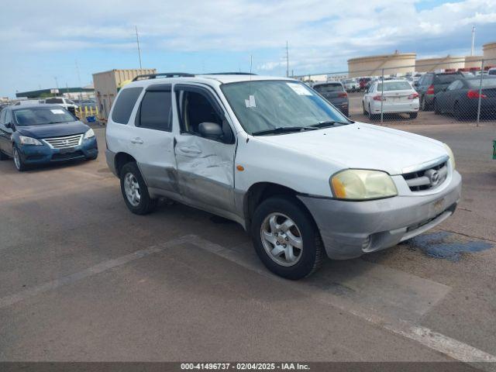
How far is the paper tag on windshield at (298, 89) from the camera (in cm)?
532.0
